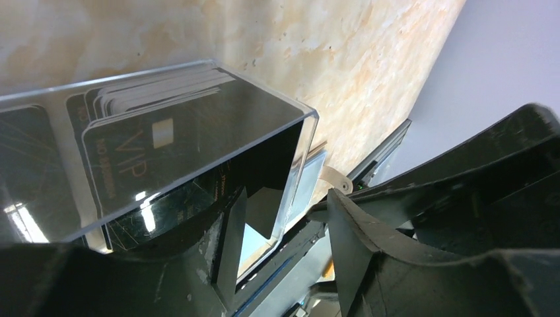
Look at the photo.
Operator: Estimate the left/right move needed to align the gripper with the dark VIP card at column 32, row 170.
Robot: Left: 6.9 cm
